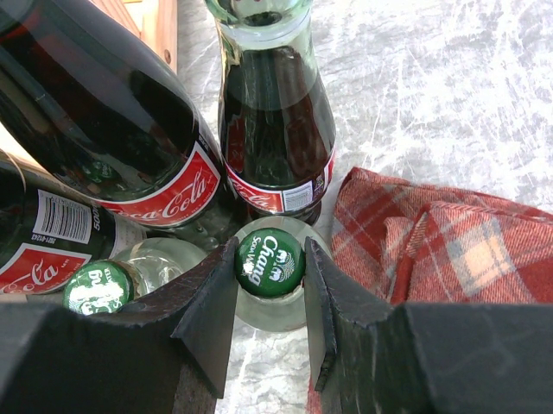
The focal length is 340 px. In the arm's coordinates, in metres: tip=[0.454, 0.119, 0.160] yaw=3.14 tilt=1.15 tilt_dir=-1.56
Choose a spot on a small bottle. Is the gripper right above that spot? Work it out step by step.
Small bottle: at (104, 285)
Going straight down, the gripper lands at: (270, 247)
Offset right in the image ≈ -0.060 m
Offset up in the image ≈ -0.017 m
Image right, in the arm's axes = (cos(yaw), sin(yaw)) = (cos(3.14), sin(3.14)) = (-1.000, 0.002)
Image up, in the arm's axes = (-sin(yaw), cos(yaw)) = (-0.002, -1.000)
Move = offset right × image right + offset up × image up = -0.060 × (-1.000, 0.002) + (-0.017) × (-0.002, -1.000) = (0.060, 0.017) m
Target = tip + move = (0.454, 0.119) + (0.060, 0.017) = (0.514, 0.136) m
Distance to move = √(0.060² + 0.017²) = 0.062 m
Lined up (within 0.02 m)? 0.062 ≥ 0.02, so no
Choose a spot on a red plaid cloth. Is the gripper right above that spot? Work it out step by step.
Red plaid cloth: at (421, 243)
Going straight down, the gripper lands at: (270, 247)
Offset right in the image ≈ 0.103 m
Offset up in the image ≈ 0.019 m
Image right, in the arm's axes = (cos(yaw), sin(yaw)) = (cos(3.14), sin(3.14)) = (-1.000, 0.002)
Image up, in the arm's axes = (-sin(yaw), cos(yaw)) = (-0.002, -1.000)
Move = offset right × image right + offset up × image up = 0.103 × (-1.000, 0.002) + 0.019 × (-0.002, -1.000) = (-0.103, -0.019) m
Target = tip + move = (0.454, 0.119) + (-0.103, -0.019) = (0.351, 0.100) m
Distance to move = √((-0.103)² + (-0.019)²) = 0.105 m
Lined up (within 0.02 m)? 0.105 ≥ 0.02, so no
